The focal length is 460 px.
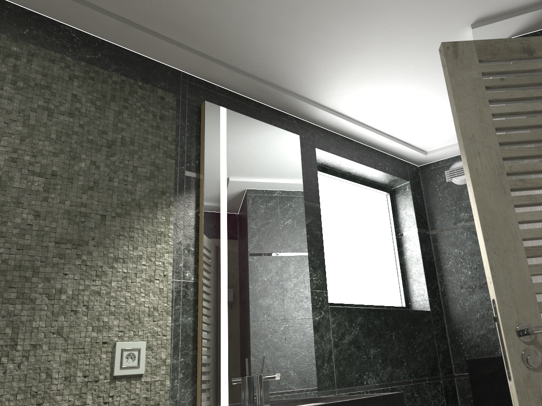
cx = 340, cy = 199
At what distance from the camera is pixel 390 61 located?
270 cm

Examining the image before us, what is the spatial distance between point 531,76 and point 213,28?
1529 mm

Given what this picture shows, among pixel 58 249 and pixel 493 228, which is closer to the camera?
pixel 493 228

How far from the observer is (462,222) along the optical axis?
3.75 m

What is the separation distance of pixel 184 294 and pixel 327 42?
149cm

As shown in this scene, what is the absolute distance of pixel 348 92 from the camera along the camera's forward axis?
9.70 feet

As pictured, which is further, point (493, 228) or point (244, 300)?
point (244, 300)

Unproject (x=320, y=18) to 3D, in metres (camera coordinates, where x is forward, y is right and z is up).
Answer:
(2.33, -0.10, 0.91)

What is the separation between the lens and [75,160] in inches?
78.6

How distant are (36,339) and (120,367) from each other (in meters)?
0.32

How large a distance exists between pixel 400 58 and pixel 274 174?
1.00m

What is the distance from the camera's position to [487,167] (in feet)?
5.82

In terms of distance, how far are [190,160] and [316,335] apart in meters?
1.20

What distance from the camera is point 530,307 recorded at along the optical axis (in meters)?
1.59

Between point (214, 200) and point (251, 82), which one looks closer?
point (214, 200)

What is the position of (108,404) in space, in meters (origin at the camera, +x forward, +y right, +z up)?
(1.79, -0.90, -0.79)

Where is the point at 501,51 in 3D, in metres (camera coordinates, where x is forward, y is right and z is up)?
(1.98, 0.69, 0.64)

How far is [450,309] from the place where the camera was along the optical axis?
11.8 feet

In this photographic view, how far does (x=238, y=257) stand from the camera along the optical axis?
93.5 inches

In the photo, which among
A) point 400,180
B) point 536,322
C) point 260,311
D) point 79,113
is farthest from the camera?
point 400,180

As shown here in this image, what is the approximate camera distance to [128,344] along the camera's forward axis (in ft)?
6.23

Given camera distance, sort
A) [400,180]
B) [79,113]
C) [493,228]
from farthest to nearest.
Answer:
[400,180] > [79,113] > [493,228]

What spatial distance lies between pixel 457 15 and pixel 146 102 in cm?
165
